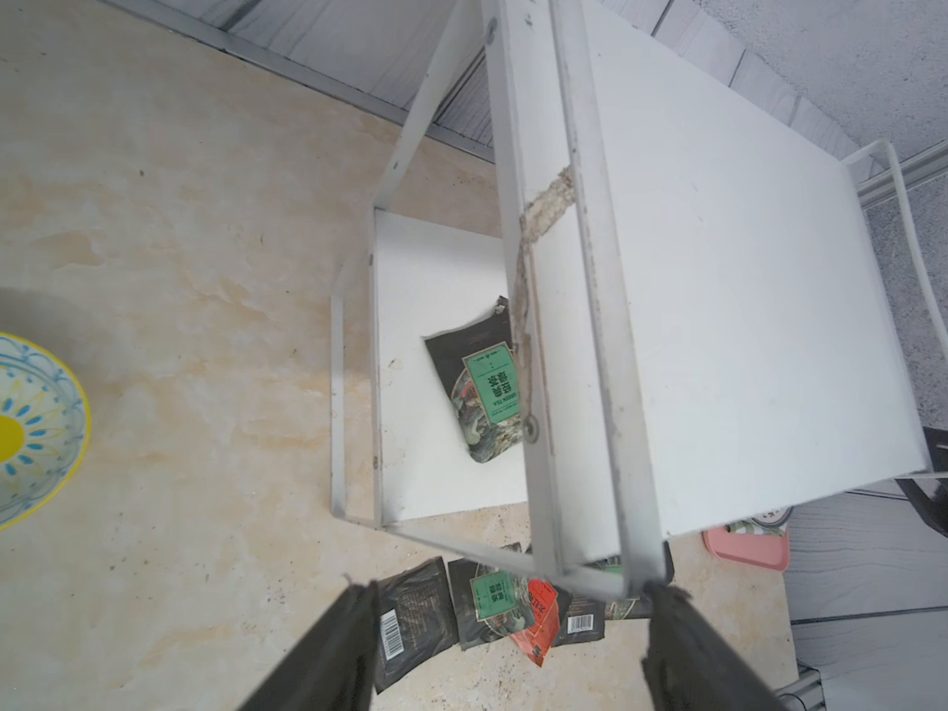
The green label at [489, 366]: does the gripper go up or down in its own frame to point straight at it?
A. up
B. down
B

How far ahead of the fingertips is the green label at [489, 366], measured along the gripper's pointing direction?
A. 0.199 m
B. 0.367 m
A

